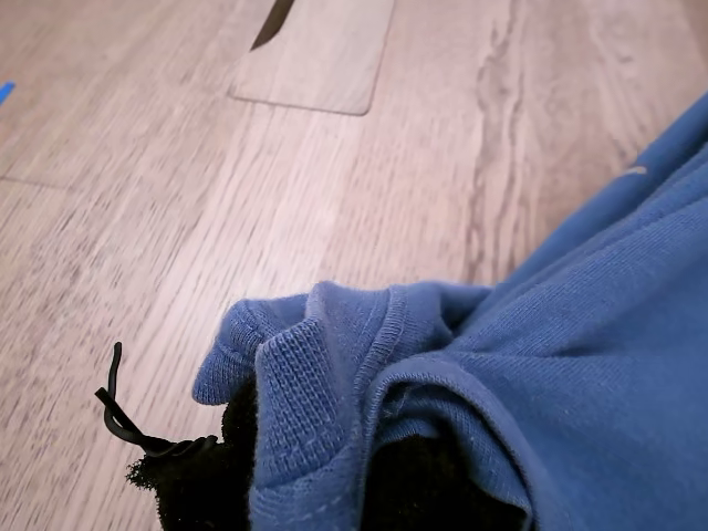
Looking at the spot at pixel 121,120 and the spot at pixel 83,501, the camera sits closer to the spot at pixel 83,501.
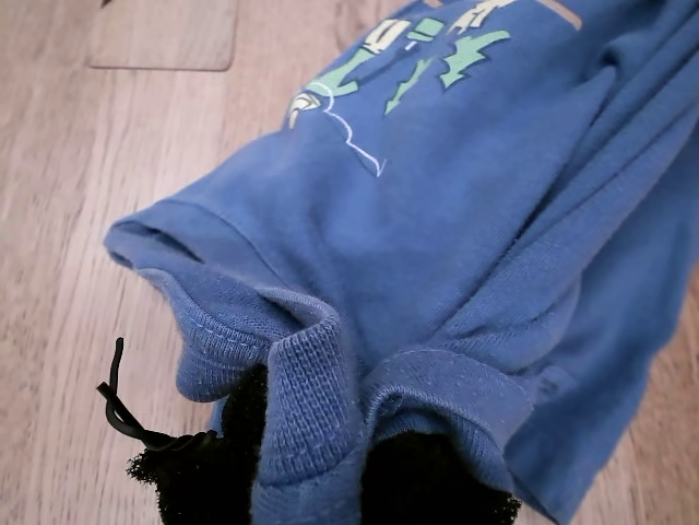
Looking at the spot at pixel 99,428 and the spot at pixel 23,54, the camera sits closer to the spot at pixel 99,428.
